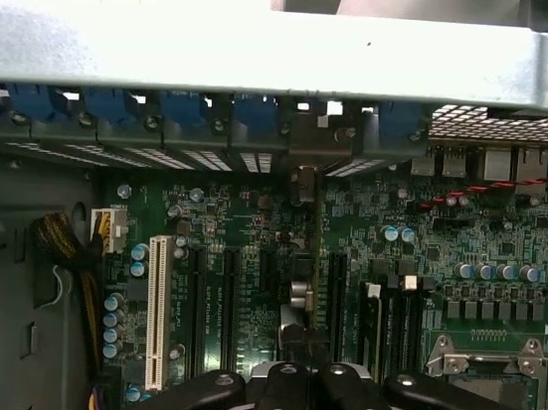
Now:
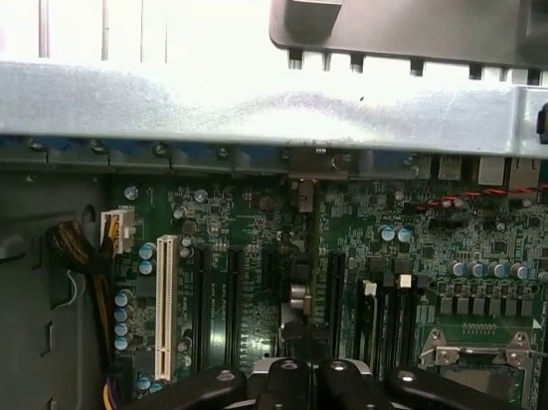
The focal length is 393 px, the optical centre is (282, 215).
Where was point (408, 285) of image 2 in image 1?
[413, 287]
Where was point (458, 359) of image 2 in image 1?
[468, 368]
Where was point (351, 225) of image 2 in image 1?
[353, 226]
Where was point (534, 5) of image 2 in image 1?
[534, 3]
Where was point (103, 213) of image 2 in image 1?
[94, 210]
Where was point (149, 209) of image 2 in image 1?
[143, 209]
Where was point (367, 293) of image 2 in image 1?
[370, 295]
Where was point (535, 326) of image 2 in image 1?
[547, 332]
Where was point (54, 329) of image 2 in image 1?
[36, 329]
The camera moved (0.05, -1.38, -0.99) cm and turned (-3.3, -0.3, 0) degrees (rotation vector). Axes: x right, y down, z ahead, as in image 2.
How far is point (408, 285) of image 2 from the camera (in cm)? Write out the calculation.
Match in image 1: (413, 287)
Lens distortion: small
Without the rotation = (413, 287) rotated by (3.3, 0.3, 0) degrees = (414, 264)
Disparity in y = 264 - 285 = -21 px
Pixels from centre = 264 - 215 = 49 px
Depth = (focal length × move down - pixels from centre × move ahead) / disparity = (393 × (-1.38) - 49 × (-0.99)) / (-21) = (-542.34 - (-48.51)) / (-21) = -493.83 / (-21) = 23.5 cm
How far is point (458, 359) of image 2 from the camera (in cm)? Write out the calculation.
Match in image 1: (468, 368)
Lens distortion: small
Without the rotation = (468, 368) rotated by (3.3, 0.3, 0) degrees = (467, 343)
Disparity in y = 343 - 359 = -16 px
Pixels from centre = 343 - 215 = 128 px
Depth = (focal length × move down - pixels from centre × move ahead) / disparity = (393 × (-1.38) - 128 × (-0.99)) / (-16) = (-542.34 - (-126.72)) / (-16) = -415.62 / (-16) = 26.0 cm
